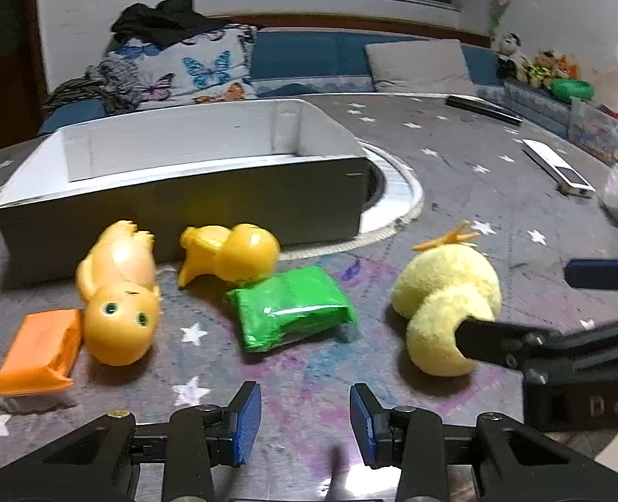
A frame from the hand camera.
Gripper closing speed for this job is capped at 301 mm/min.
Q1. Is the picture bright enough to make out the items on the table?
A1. Yes, the scene is lit well enough to see the items on the table clearly.

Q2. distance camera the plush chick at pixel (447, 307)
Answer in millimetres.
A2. 194

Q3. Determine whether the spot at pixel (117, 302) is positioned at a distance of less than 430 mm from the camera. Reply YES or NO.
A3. YES

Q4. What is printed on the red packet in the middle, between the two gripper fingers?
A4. The packet in the middle is green, not red, and no clear print can be seen on it.

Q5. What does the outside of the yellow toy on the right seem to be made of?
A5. It seems to be made of a soft, fuzzy fabric.

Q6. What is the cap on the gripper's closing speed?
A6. 301 mm/min

